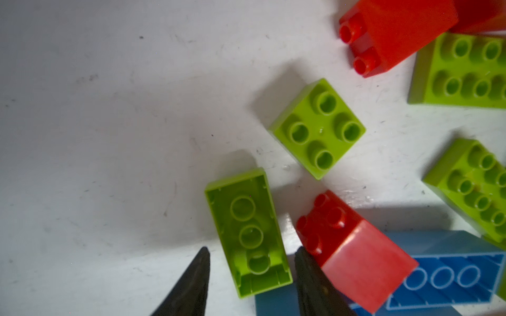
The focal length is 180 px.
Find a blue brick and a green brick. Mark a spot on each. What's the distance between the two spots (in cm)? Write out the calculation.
Blue brick: pixel (451, 273), depth ≈ 9.8 cm
Green brick: pixel (246, 232), depth ≈ 9.6 cm
Difference across the image ≈ 11.5 cm
Depth difference = 9.8 − 9.6 = 0.2 cm
Straight-line distance = √(difference across the image² + depth difference²) = √(11.5² + 0.2²) = 11.5 cm
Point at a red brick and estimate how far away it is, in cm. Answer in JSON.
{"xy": [356, 254], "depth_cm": 8.0}
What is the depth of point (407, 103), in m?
0.100
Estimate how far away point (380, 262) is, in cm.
8.1
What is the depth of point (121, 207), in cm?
10.0
